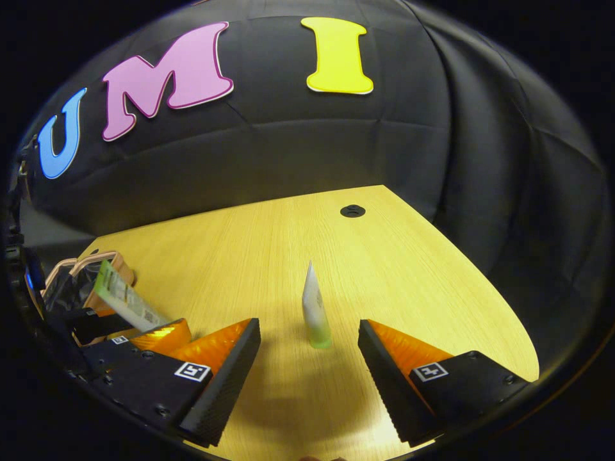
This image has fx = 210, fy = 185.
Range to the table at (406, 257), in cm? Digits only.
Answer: 29.8
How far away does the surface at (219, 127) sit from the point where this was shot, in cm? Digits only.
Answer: 37.2
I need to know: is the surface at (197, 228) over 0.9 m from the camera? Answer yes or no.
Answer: no
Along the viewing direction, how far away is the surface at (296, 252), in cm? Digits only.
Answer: 34.2
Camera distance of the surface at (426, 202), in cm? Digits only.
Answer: 61.7
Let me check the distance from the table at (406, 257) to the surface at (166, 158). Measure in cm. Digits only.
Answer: 56.1
